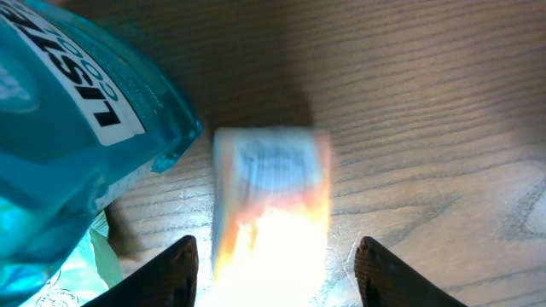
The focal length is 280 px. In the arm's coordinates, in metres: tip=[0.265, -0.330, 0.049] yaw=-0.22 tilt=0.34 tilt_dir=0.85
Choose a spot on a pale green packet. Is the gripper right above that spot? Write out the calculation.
Pale green packet: at (88, 275)
Where the gripper would land: (255, 200)
Gap right in the picture ≈ -0.073 m
Gap up in the picture ≈ -0.021 m
Picture right, in the arm's axes = (cos(yaw), sin(yaw)) = (cos(-0.22), sin(-0.22)) = (0.976, -0.218)
Picture up, in the arm's axes = (-sin(yaw), cos(yaw)) = (0.218, 0.976)
Move = gap right × picture right + gap up × picture up = -0.073 × (0.976, -0.218) + (-0.021) × (0.218, 0.976) = (-0.076, -0.005) m
Target = tip + move = (0.265, -0.330) + (-0.076, -0.005) = (0.189, -0.335) m
Distance to move = √((-0.076)² + (-0.005)²) = 0.076 m
Lined up (within 0.02 m)? 0.076 ≥ 0.02, so no
